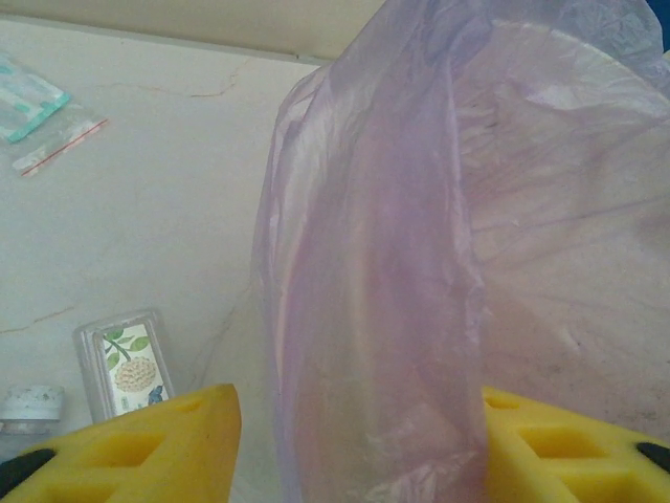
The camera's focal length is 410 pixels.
(1) what depth is point column 23, row 294 at
Use millimeters. Digits only.
Solution: 302
(2) what depth is point column 149, row 38 at
Use millimeters. Digits only.
Solution: 440
(3) what depth is point column 651, row 270 at
Use millimeters. Digits only.
Solution: 228
(4) what depth is point column 532, row 290 at
Use millimeters. Digits only.
Solution: 248
(5) what depth is point column 342, row 35 at
Use millimeters. Digits only.
Solution: 546
(6) what depth is point column 202, row 156 at
Use millimeters. Digits only.
Solution: 411
